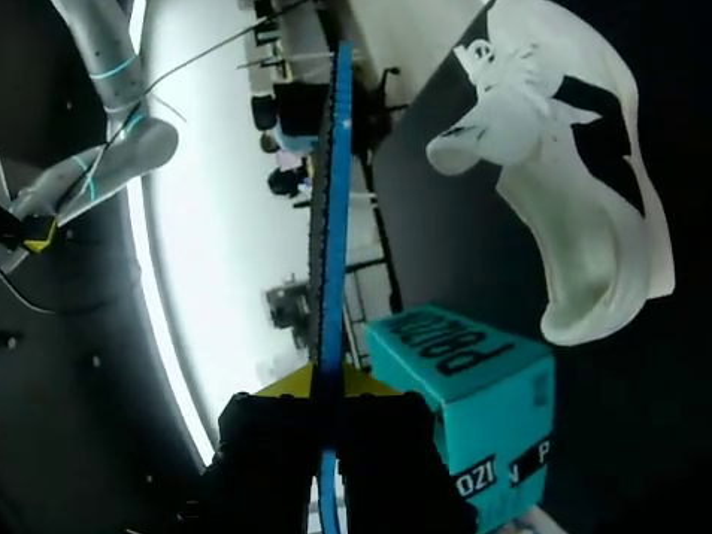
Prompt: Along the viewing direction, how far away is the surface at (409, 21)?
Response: 1599 millimeters

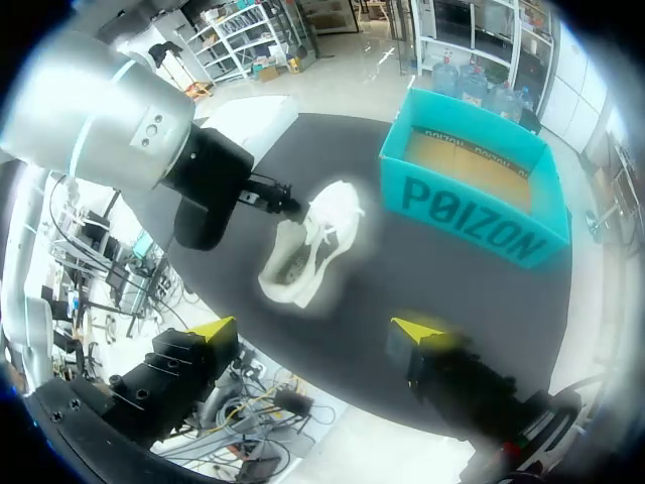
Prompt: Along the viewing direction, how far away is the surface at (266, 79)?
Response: 2608 millimeters

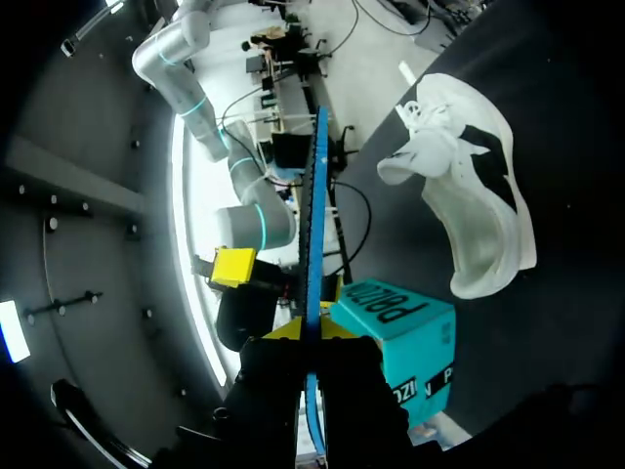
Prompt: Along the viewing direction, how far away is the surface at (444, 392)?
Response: 278 millimeters

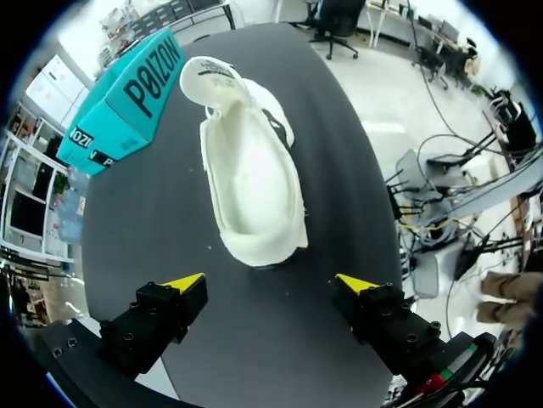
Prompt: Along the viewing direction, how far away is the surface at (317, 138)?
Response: 254 millimeters

